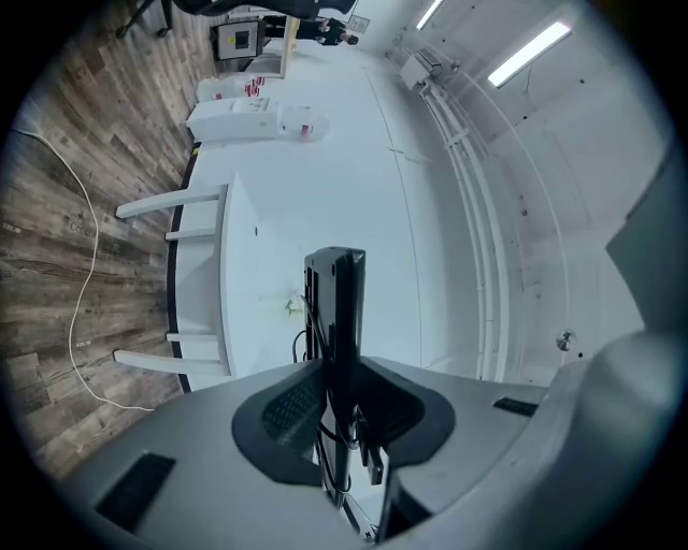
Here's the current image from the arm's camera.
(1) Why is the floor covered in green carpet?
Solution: It isn't; it's brownish wood-look planks.
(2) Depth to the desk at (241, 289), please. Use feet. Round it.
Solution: 2
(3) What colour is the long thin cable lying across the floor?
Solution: The cable on the floor is white.
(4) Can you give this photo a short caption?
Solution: A sideways fisheye view from a gripper shows a white-walled room with a white table and a wood-look floor.
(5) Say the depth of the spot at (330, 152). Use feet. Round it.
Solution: 5
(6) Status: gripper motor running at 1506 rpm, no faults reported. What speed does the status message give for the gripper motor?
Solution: The gripper motor is running at 1506 rpm.
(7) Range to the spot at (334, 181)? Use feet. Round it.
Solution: 4
